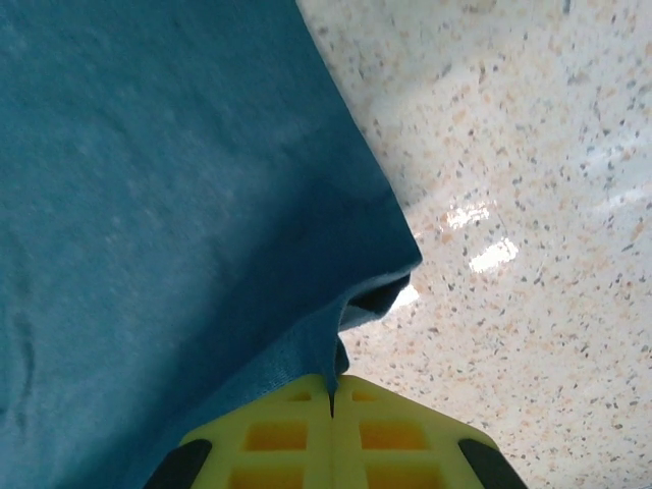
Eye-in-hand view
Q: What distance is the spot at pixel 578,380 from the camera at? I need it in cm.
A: Approximately 19.1cm.
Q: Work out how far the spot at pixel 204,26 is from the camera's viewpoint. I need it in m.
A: 0.134m from the camera.
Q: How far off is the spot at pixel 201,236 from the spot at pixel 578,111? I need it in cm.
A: It's about 15.0cm.
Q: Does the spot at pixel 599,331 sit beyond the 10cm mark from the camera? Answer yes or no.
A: yes
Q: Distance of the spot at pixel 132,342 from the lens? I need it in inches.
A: I'd estimate 7.3in.
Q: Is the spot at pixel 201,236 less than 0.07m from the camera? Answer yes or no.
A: no
